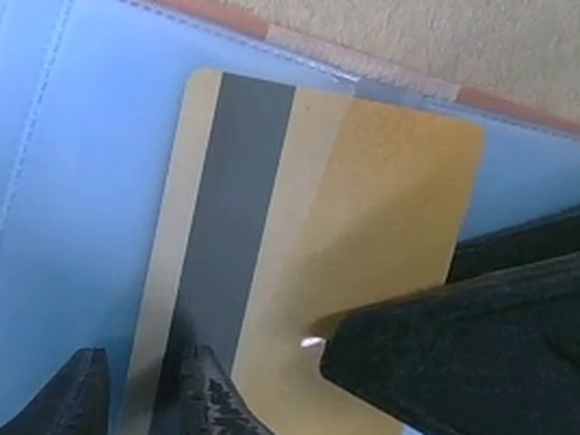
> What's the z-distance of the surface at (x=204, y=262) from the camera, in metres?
0.146 m
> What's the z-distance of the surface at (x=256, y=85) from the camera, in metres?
0.141 m
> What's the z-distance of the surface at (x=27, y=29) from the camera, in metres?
0.131 m
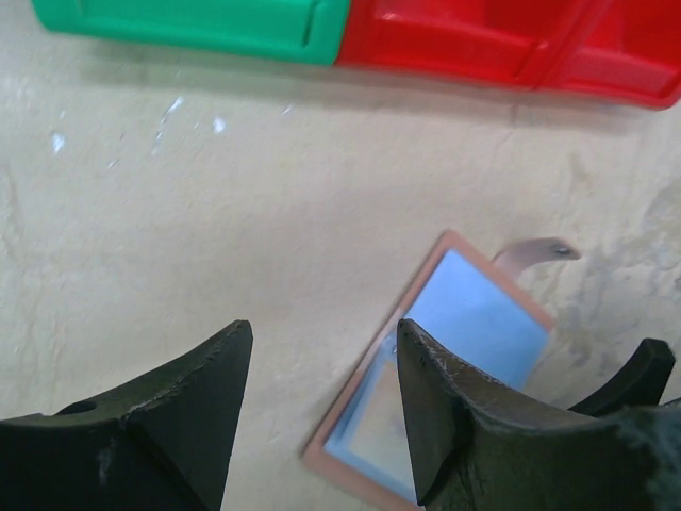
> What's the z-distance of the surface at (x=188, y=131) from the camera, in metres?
0.203 m
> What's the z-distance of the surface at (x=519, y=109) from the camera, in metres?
0.272 m
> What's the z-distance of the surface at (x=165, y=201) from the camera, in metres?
0.200 m
